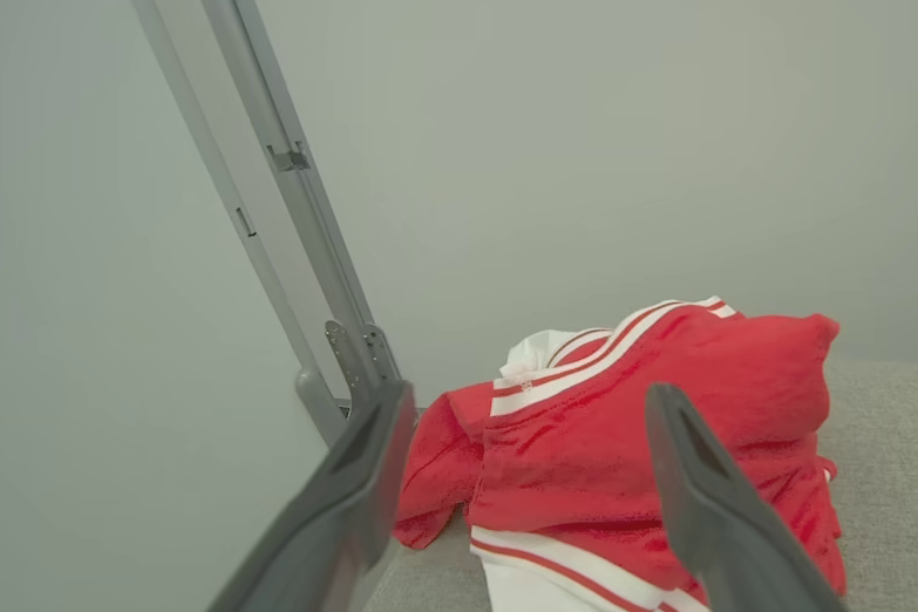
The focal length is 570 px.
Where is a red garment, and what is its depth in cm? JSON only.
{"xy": [530, 440], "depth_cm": 23.5}
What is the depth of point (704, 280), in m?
0.654
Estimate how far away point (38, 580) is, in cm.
46.8
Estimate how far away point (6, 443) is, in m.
0.445
